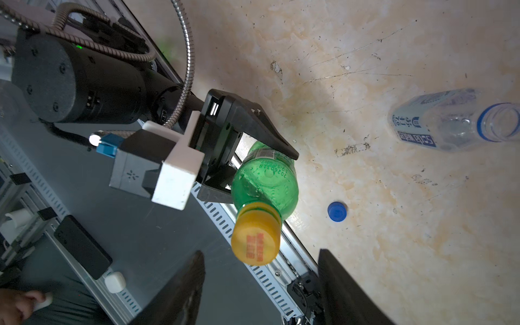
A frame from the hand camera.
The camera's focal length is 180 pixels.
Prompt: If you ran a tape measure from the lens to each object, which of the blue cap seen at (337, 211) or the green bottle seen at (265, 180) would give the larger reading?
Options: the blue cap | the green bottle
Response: the blue cap

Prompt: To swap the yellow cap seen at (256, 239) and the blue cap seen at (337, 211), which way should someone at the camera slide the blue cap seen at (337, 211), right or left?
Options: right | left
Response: left

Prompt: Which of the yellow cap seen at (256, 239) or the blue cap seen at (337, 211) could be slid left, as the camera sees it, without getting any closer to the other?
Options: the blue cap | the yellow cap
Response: the yellow cap

